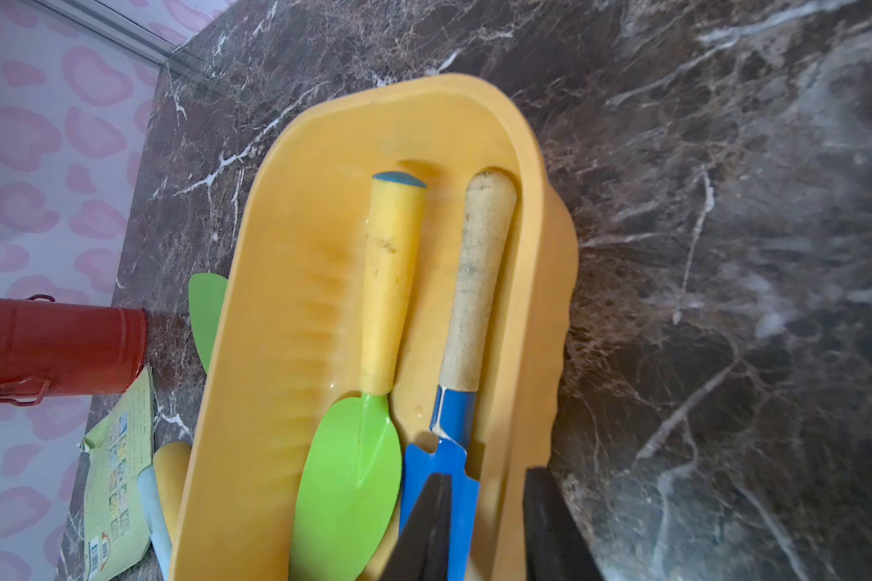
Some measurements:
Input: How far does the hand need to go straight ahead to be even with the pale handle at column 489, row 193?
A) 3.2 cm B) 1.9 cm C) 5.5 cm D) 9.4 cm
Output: D
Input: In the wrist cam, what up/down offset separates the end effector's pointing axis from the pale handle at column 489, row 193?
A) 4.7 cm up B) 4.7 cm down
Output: A
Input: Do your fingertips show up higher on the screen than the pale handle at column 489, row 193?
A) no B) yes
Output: A
